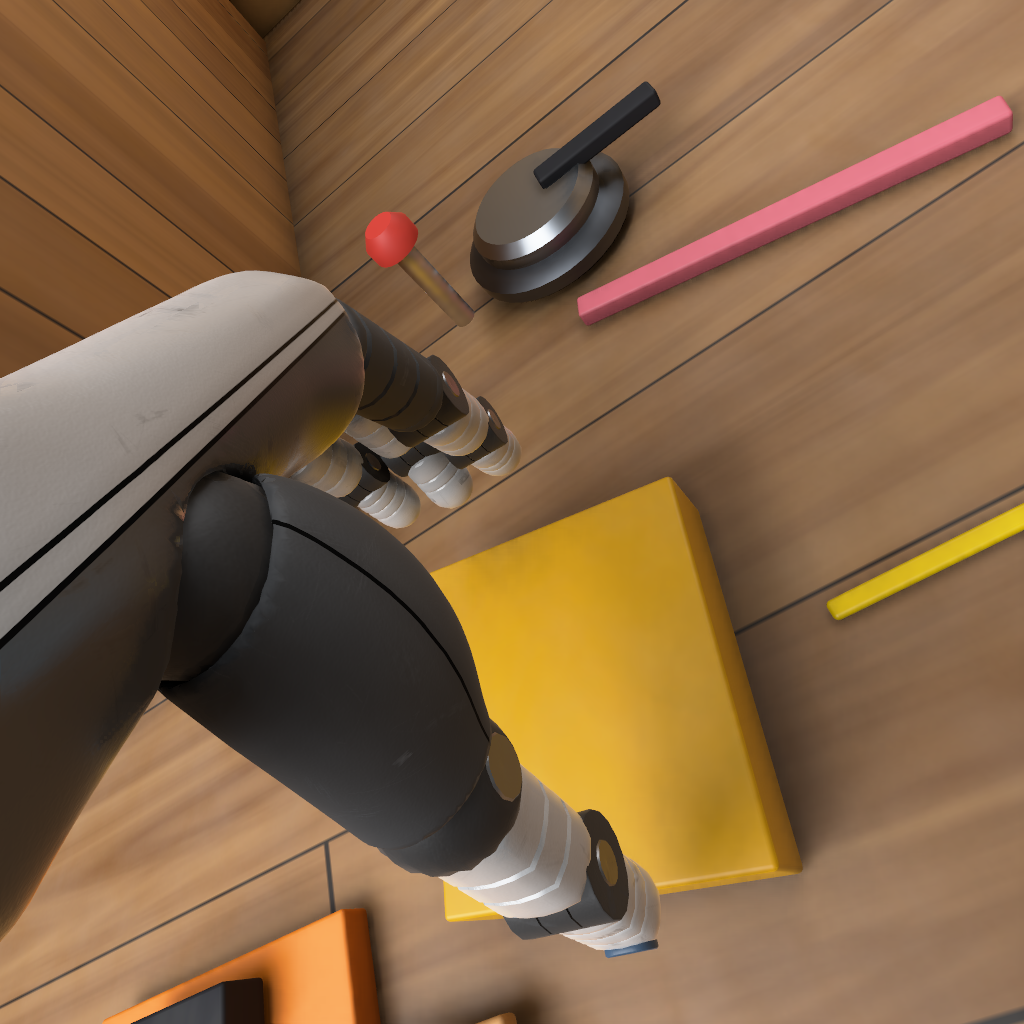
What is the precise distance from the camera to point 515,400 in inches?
15.34

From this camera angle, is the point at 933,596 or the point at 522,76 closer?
the point at 933,596

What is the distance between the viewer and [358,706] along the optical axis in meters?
0.106

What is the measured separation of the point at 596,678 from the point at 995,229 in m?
0.240

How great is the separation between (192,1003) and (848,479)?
338 millimetres

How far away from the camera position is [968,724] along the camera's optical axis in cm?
22.1

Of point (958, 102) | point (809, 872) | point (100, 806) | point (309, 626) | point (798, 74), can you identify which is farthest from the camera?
point (100, 806)

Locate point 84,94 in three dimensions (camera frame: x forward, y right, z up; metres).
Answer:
(0.442, -0.268, 0.262)

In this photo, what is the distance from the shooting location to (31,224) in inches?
13.16

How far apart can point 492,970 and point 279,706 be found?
0.735ft

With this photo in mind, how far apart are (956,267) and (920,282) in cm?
1.3

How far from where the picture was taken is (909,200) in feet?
1.013

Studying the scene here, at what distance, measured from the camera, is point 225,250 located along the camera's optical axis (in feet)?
1.612

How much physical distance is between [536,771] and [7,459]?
21.2 centimetres

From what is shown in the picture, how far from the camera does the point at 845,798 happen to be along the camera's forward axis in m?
0.231

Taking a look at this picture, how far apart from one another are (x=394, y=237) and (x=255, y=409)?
242 mm

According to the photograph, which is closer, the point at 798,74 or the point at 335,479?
the point at 335,479

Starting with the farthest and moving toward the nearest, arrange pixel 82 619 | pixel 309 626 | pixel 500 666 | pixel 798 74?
pixel 798 74 > pixel 500 666 > pixel 309 626 > pixel 82 619

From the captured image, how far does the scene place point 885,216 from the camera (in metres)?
0.312

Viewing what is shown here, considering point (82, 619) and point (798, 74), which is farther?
point (798, 74)

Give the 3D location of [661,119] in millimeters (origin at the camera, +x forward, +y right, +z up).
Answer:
(421, 89, 235)

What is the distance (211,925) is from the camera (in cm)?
35.2

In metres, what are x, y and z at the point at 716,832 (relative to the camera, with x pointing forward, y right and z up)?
(0.215, 0.062, -0.098)
